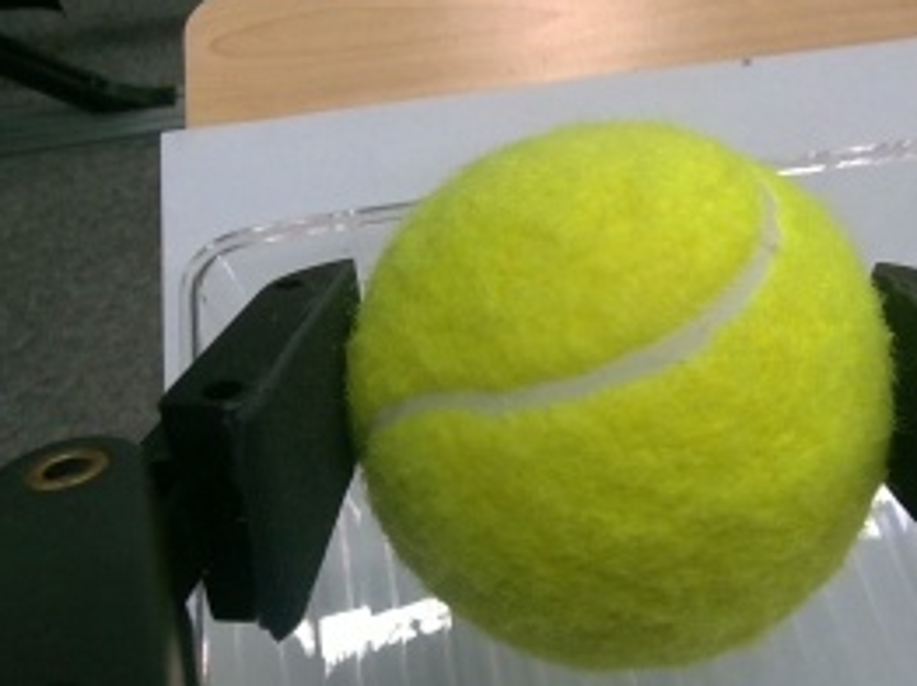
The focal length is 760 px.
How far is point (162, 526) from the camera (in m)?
0.07
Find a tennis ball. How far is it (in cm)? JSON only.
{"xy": [621, 386], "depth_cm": 7.8}
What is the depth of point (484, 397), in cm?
8.2
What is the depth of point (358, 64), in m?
0.29
